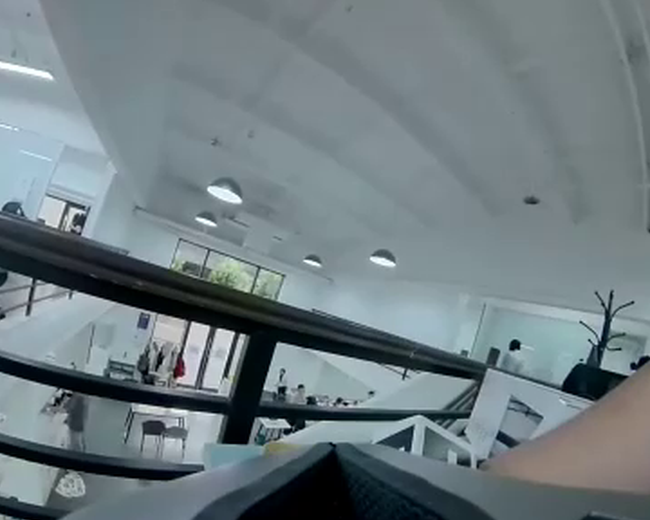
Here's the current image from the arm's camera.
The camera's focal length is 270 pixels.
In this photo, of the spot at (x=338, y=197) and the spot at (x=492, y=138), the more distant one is the spot at (x=338, y=197).
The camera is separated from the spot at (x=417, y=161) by 13.7 feet.
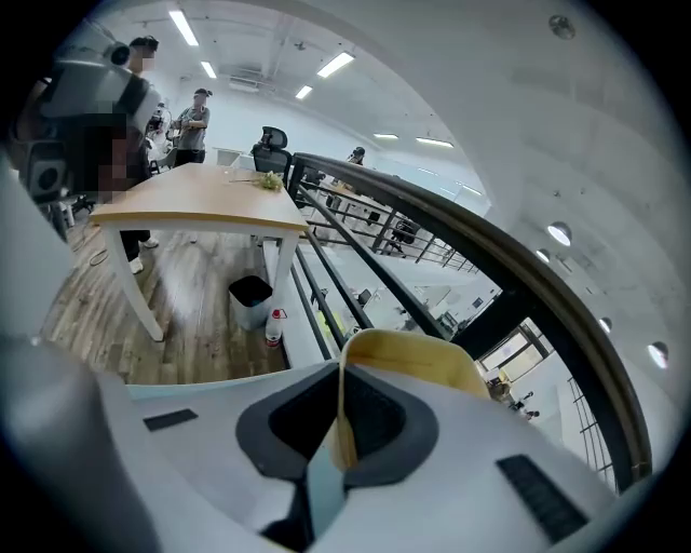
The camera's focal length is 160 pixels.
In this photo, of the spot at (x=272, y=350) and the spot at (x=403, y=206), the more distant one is the spot at (x=272, y=350).
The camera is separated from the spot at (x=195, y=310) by 2.8 feet.
